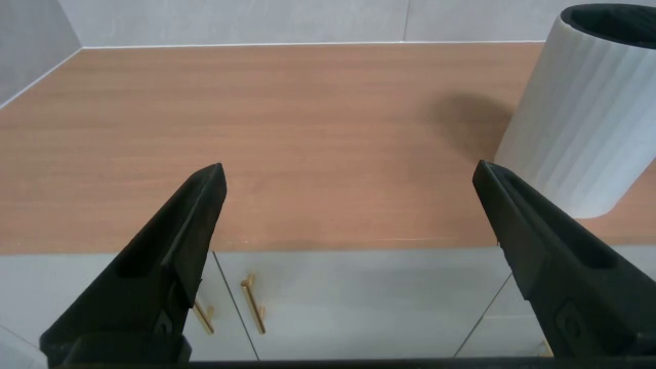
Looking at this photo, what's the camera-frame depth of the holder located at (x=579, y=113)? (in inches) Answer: Its depth is about 13.6 in.
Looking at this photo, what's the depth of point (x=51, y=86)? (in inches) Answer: Its depth is about 26.6 in.
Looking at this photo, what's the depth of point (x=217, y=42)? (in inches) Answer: Its depth is about 32.6 in.
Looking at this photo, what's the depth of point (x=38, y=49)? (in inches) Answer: Its depth is about 27.6 in.
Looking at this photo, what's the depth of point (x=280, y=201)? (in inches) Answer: Its depth is about 17.6 in.
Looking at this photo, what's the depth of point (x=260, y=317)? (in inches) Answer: Its depth is about 21.2 in.
